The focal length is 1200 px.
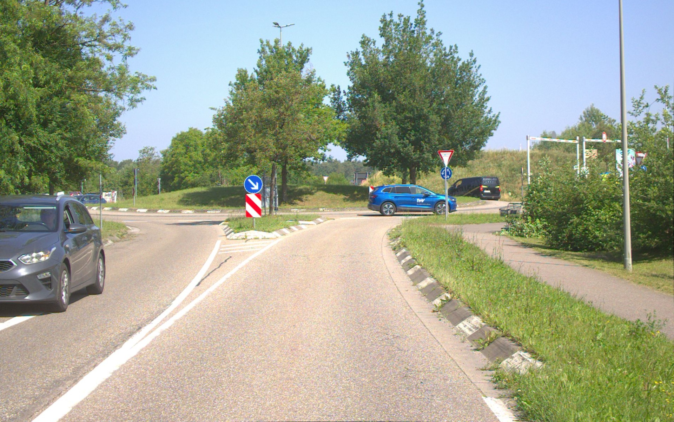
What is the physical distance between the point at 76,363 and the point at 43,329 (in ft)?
8.91

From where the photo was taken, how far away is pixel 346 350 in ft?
37.6

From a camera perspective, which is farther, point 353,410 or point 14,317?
point 14,317

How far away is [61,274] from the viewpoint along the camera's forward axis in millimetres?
14984

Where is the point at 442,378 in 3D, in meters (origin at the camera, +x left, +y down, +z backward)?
(-0.86, 1.37, -9.64)

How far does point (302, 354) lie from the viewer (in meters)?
11.0

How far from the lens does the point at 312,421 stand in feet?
25.9

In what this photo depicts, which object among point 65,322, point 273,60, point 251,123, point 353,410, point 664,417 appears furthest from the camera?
point 273,60

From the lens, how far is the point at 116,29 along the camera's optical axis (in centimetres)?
4521

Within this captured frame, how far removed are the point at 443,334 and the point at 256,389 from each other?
155 inches

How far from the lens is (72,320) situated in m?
13.9

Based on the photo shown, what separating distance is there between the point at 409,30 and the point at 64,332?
205ft

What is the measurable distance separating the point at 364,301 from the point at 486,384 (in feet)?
22.4

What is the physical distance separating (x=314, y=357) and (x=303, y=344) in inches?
37.9

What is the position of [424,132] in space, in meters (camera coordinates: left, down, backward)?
(-5.17, -4.22, -68.99)

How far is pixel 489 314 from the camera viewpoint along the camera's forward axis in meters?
13.2

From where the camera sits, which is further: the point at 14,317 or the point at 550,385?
the point at 14,317

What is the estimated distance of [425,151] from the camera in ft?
226

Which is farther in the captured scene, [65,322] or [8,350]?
[65,322]

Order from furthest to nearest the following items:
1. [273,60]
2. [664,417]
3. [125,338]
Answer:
[273,60] → [125,338] → [664,417]

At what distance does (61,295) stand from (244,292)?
3.66 metres

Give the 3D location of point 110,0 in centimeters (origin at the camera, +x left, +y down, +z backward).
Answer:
(834, -760, -4468)

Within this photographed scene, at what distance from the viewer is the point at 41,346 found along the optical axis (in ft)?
37.7
